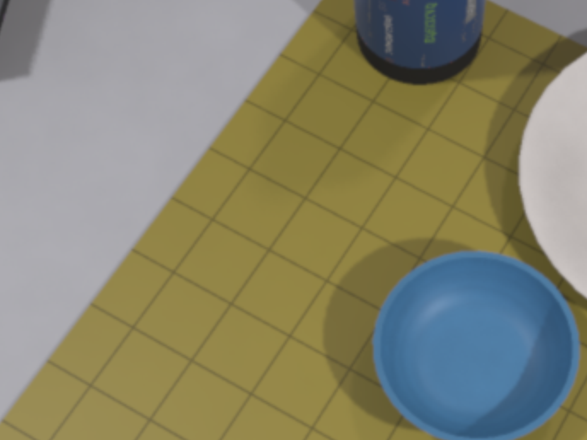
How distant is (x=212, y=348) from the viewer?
20.36 inches

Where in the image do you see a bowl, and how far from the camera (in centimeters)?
(476, 348), 50.1 centimeters

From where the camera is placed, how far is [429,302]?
1.664ft

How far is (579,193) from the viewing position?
527mm

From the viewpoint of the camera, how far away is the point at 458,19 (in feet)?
1.735
